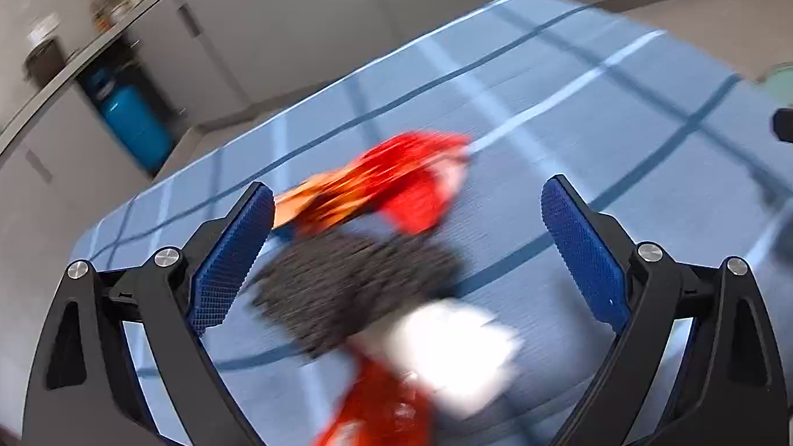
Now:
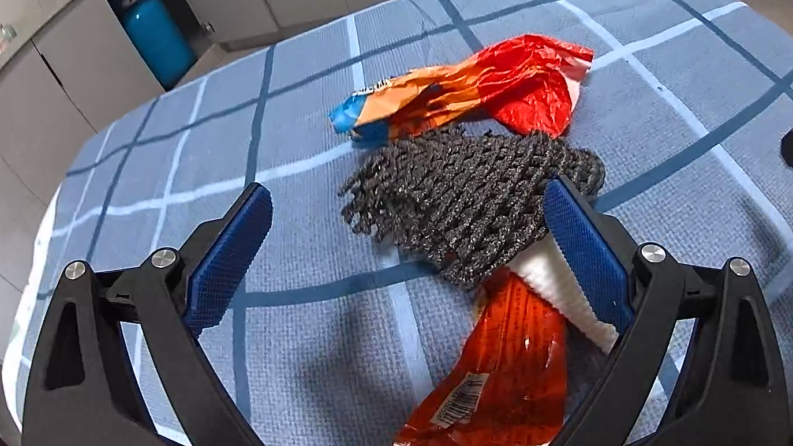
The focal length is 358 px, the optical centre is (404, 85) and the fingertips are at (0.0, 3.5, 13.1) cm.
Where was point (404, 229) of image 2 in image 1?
[293, 318]
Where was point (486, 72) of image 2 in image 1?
[369, 173]
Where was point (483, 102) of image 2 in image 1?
[367, 201]
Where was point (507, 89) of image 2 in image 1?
[386, 186]
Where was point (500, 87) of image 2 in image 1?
[381, 186]
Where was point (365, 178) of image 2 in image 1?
[266, 276]
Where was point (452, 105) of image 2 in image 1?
[342, 205]
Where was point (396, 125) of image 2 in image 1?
[299, 227]
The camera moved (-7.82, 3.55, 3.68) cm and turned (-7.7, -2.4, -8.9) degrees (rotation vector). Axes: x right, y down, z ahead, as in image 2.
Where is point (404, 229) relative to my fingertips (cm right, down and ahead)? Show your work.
Match in image 1: (293, 318)
Lens distortion: too large to triangulate
Depth ≈ 15.1 cm
Right of the camera ≈ 0.0 cm
Down from the camera ≈ 6.5 cm
From the fingertips = (right, down, depth) - fingertips = (0.0, 6.5, 15.1) - (0.0, 3.5, 13.1) = (0.0, 3.0, 2.0) cm
If I closed now, would that point be between the fingertips? no
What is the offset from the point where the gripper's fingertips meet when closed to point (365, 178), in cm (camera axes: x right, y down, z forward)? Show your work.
Match in image 1: (266, 276)
Lens distortion: too large to triangulate
Depth ≈ 17.6 cm
Right of the camera ≈ -2.0 cm
Down from the camera ≈ 4.7 cm
From the fingertips = (right, down, depth) - fingertips = (-2.0, 4.7, 17.6) - (0.0, 3.5, 13.1) = (-2.0, 1.2, 4.5) cm
If I closed now, would that point be between the fingertips? no
